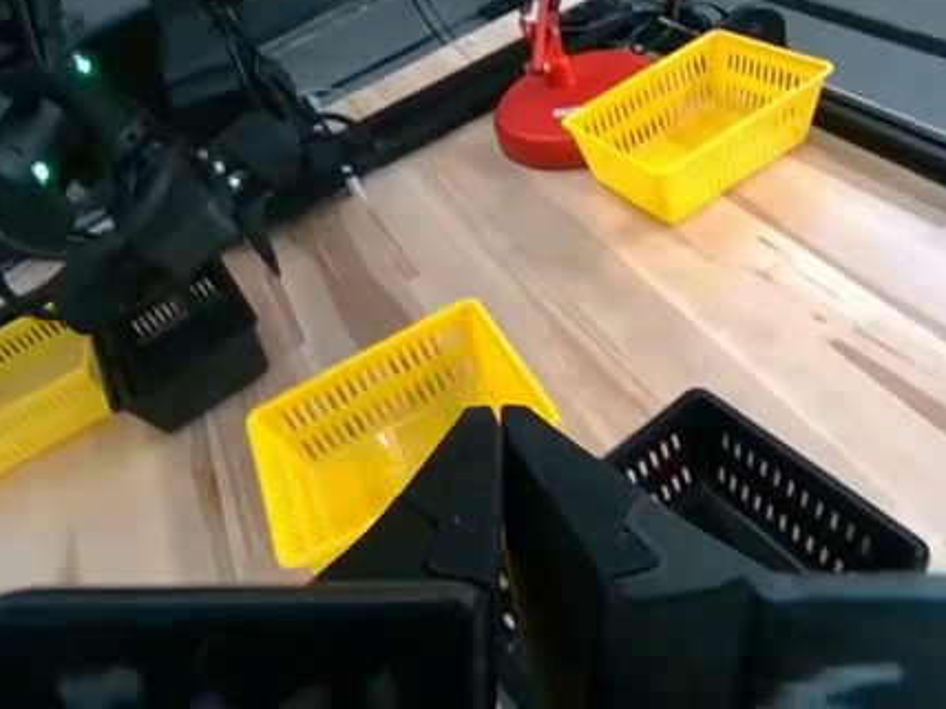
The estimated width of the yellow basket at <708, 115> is 16.5 centimeters.
